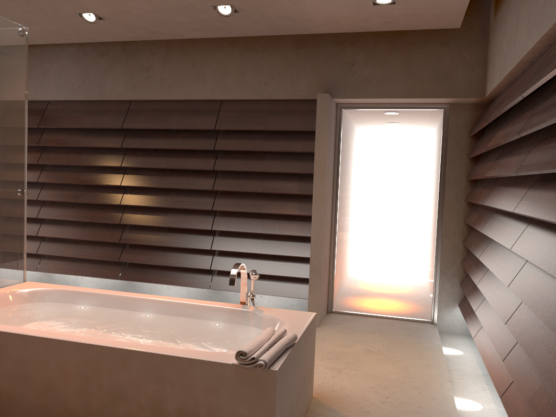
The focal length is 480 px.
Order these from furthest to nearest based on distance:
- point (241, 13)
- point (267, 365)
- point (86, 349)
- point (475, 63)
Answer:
point (475, 63), point (241, 13), point (86, 349), point (267, 365)

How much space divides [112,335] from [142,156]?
2594 millimetres

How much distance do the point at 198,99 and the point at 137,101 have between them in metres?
0.70

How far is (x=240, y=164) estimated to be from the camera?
448 cm

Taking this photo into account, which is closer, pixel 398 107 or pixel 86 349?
pixel 86 349

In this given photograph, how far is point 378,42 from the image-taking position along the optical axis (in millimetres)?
4166

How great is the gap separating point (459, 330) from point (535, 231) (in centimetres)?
242

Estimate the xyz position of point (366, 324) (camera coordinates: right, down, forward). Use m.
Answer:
(0.79, 1.04, 4.30)

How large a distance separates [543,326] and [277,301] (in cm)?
286

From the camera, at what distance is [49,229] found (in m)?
5.05

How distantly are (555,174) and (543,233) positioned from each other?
0.26 m

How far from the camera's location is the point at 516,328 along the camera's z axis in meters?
2.25

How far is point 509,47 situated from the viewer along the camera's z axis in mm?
3102

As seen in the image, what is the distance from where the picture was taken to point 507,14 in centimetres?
322

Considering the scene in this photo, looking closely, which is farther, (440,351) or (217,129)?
(217,129)

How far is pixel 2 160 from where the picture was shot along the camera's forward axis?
3.05 meters

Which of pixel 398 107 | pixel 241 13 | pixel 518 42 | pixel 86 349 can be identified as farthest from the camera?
pixel 398 107

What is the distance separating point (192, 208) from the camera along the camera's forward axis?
15.1 ft

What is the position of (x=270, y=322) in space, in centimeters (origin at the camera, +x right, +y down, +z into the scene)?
(-4, 64, 269)

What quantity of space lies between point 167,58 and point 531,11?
3.23m

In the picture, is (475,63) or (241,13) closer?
(241,13)

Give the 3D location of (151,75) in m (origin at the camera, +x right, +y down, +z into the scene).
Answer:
(-1.24, -1.30, 4.72)

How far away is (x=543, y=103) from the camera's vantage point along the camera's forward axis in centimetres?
223
